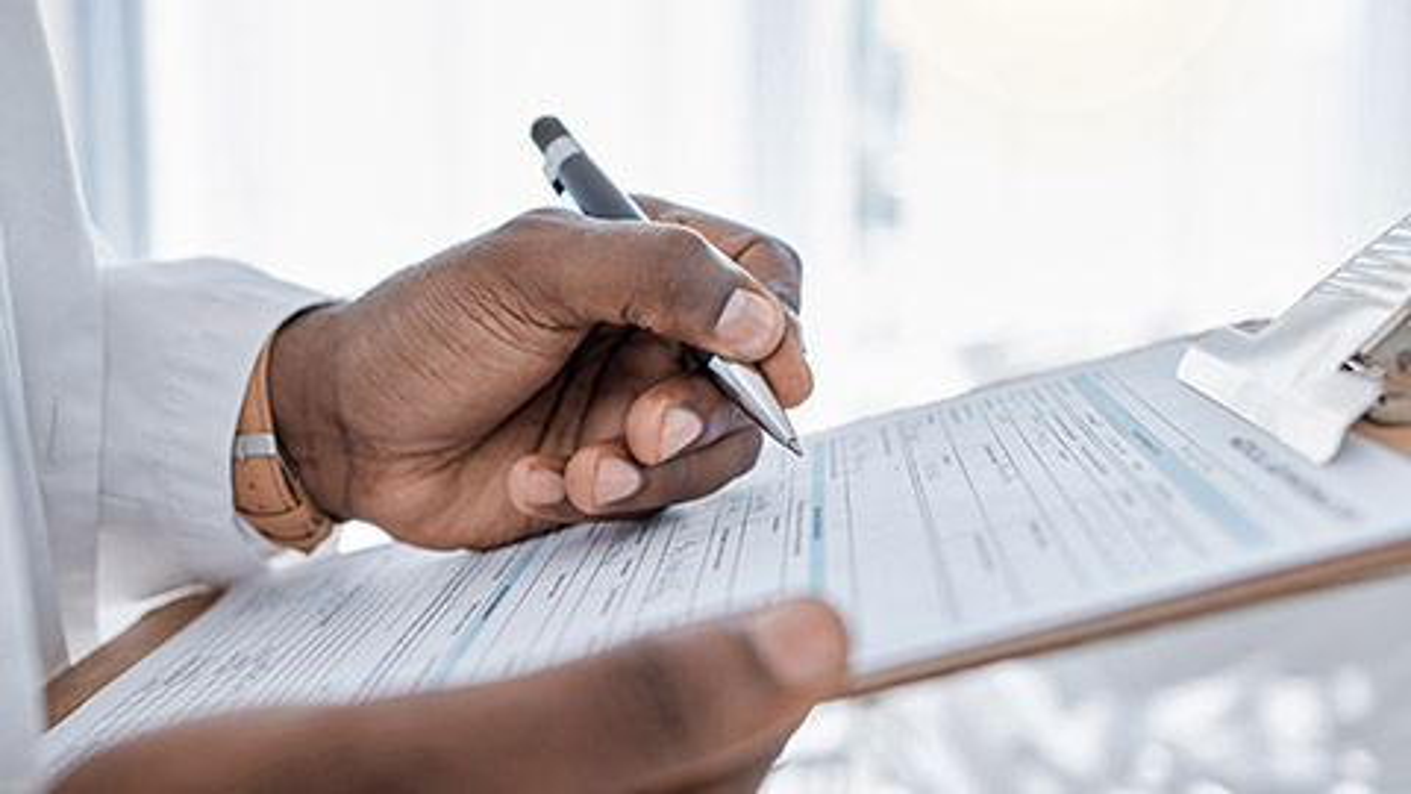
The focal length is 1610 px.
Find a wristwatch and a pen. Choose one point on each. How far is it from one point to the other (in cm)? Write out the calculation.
Wristwatch: at (271, 474), depth ≈ 44.4 cm
Pen: at (624, 207), depth ≈ 44.5 cm
Offset in the image plane ≈ 12.3 cm
Depth offset = 44.5 − 44.4 = 0.1 cm
Distance = √(offset in the image plane² + depth offset²) = √(12.3² + 0.1²) = 12.3 cm
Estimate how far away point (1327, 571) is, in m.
0.268
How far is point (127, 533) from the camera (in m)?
0.461
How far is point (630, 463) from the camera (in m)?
0.407
